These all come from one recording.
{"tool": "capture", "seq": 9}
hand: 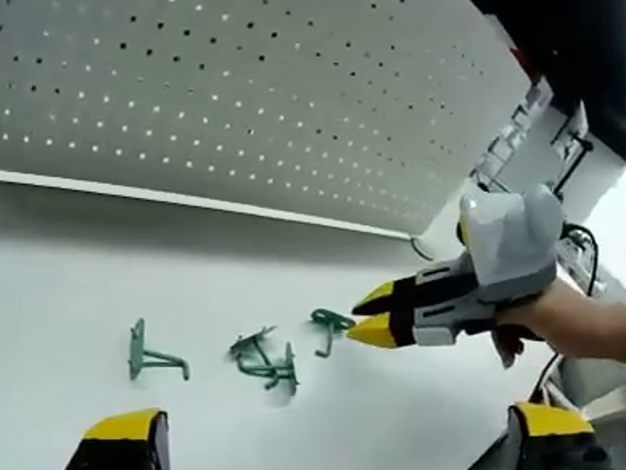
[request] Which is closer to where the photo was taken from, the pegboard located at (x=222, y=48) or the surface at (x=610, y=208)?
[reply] The pegboard located at (x=222, y=48)
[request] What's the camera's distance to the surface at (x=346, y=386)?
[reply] 10.9 inches
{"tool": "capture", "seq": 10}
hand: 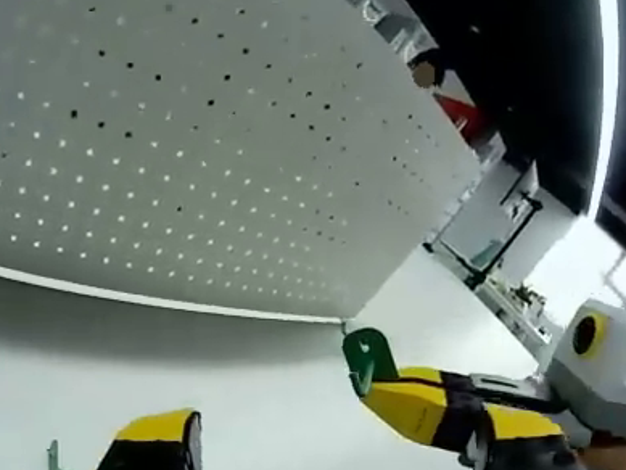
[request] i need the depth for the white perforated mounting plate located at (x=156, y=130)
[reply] 10.0 inches
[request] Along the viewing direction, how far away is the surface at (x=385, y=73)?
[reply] 12.6 inches
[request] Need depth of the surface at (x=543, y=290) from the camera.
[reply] 158.4 inches
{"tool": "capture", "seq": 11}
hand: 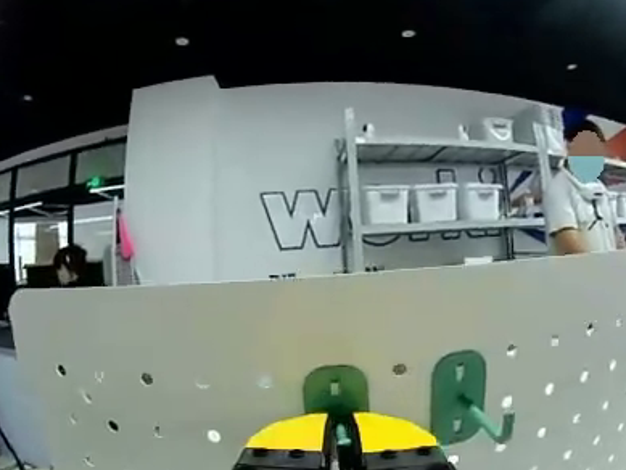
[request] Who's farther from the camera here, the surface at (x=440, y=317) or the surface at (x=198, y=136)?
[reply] The surface at (x=198, y=136)
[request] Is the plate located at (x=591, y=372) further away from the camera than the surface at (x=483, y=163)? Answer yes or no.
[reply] No
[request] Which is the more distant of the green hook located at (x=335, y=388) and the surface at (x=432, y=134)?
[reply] The surface at (x=432, y=134)
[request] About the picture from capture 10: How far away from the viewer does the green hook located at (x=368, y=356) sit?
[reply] 6.6 inches
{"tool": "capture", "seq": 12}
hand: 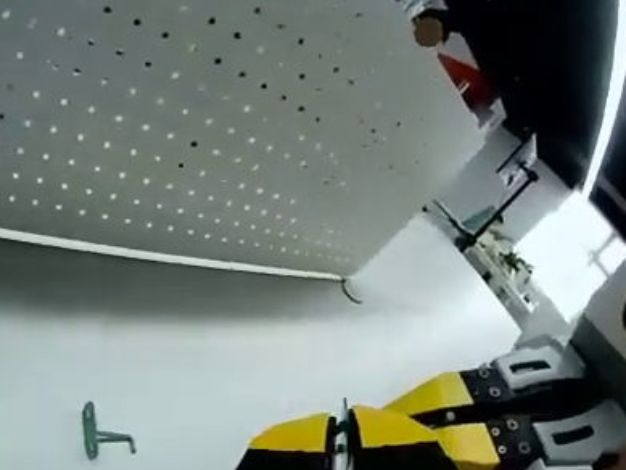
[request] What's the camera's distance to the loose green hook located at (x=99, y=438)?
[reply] 7.3 inches
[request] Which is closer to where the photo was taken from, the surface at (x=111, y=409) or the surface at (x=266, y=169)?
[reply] The surface at (x=111, y=409)
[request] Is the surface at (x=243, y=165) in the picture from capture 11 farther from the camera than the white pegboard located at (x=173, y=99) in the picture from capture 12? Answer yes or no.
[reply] Yes
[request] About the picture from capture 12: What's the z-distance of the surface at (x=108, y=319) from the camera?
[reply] 10.8 inches
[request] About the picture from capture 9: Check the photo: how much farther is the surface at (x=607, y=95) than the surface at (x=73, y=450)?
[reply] 104.9 inches
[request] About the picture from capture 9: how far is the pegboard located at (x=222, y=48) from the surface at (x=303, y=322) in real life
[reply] 10.6 inches
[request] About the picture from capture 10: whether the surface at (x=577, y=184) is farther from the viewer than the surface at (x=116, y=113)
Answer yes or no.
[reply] Yes
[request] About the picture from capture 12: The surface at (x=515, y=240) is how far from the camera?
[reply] 174.1 inches
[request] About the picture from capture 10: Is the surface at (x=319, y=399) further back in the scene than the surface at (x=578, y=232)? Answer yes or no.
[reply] No
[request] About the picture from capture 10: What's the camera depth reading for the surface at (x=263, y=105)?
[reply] 11.3 inches
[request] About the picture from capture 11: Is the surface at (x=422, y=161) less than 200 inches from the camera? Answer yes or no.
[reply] Yes
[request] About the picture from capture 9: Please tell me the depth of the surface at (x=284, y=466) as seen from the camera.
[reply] 7.6 inches
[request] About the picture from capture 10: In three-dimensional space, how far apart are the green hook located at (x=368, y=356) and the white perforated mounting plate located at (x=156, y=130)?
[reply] 9.2 inches
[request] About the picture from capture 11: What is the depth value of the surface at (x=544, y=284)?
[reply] 4.8 inches
